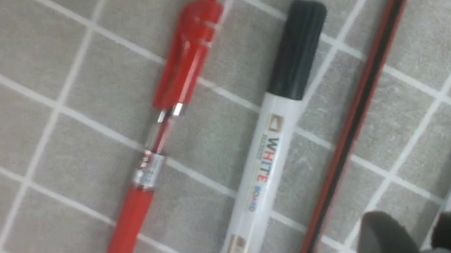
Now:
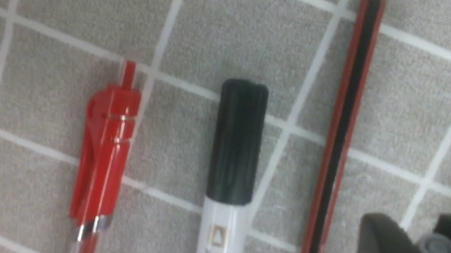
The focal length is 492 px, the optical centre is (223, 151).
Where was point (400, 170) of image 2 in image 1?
[421, 85]
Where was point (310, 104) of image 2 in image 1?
[356, 27]
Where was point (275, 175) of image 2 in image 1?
[322, 84]
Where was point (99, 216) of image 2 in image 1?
[177, 104]
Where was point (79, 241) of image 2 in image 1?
[160, 122]
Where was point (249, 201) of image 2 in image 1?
[301, 99]
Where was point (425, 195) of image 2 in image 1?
[439, 106]
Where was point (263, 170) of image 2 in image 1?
[312, 79]
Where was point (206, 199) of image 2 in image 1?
[266, 94]
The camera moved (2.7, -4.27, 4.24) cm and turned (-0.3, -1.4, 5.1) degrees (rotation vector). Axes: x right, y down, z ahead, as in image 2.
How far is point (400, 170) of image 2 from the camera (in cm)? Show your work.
Same point in image 1: (421, 85)
Lens distortion: small
Corrected for the turn = (421, 85) rotated by (0.3, 1.4, -5.1) degrees = (428, 64)
Parallax in y = 64 − 170 = -106 px
Pixels from centre = 64 − 151 = -87 px
Depth = (focal length × move down − pixels from centre × move ahead) ÷ parallax = (492 × (-4.27) − (-87) × 4.24) ÷ (-106) = (-2100.84 − (-368.88)) ÷ (-106) = -1731.96 ÷ (-106) = 16.3 cm
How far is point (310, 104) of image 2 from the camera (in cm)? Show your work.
Same point in image 1: (356, 27)
Lens distortion: small
Corrected for the turn = (356, 27) rotated by (0.3, 1.4, -5.1) degrees = (357, 11)
Parallax in y = 11 − 104 = -93 px
Pixels from centre = 11 − 151 = -140 px
Depth = (focal length × move down − pixels from centre × move ahead) ÷ parallax = (492 × (-4.27) − (-140) × 4.24) ÷ (-93) = (-2100.84 − (-593.6)) ÷ (-93) = -1507.24 ÷ (-93) = 16.2 cm
